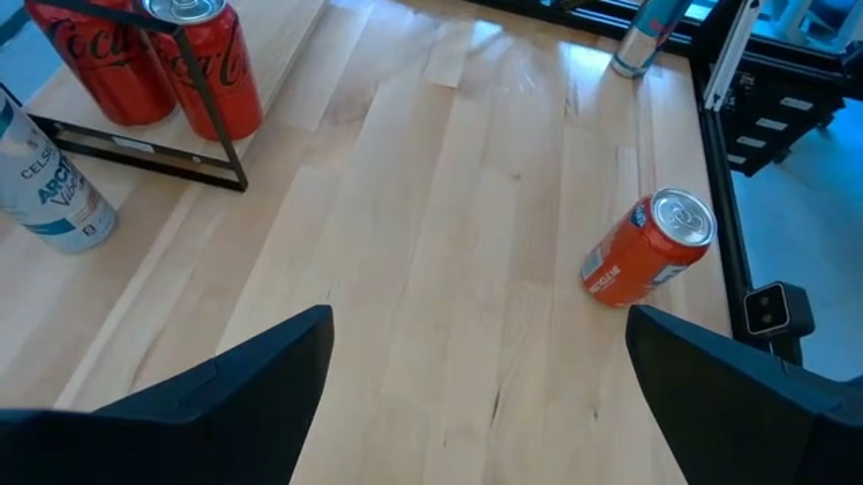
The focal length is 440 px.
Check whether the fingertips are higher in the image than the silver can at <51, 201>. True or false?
false
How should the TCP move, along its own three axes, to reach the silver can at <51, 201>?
300 millimeters to the left / 23 millimeters down / 220 millimeters forward
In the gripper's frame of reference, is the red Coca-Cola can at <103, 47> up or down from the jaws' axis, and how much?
86 millimeters up
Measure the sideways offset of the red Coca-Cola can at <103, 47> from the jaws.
261 millimeters to the left
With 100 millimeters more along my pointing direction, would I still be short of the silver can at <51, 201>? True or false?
true
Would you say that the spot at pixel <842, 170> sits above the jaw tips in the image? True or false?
true
